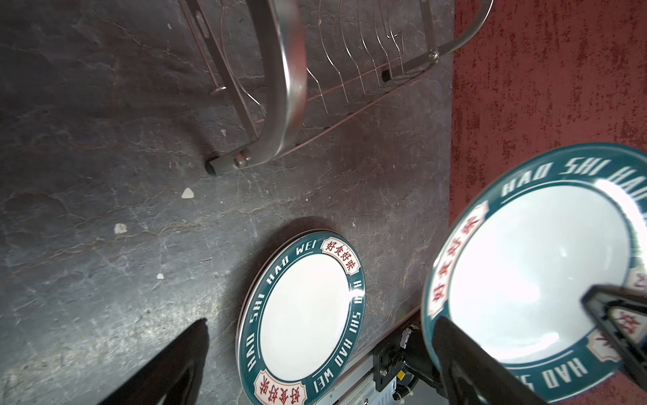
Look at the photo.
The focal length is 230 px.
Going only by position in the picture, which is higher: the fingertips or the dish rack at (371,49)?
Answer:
the dish rack at (371,49)
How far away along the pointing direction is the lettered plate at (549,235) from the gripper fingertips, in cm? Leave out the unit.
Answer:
7.1
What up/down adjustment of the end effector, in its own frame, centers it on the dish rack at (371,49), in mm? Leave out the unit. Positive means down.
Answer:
-124
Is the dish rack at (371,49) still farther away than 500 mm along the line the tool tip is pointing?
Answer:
no
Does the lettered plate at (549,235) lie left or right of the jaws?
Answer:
right
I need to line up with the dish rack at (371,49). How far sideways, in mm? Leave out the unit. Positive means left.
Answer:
-78
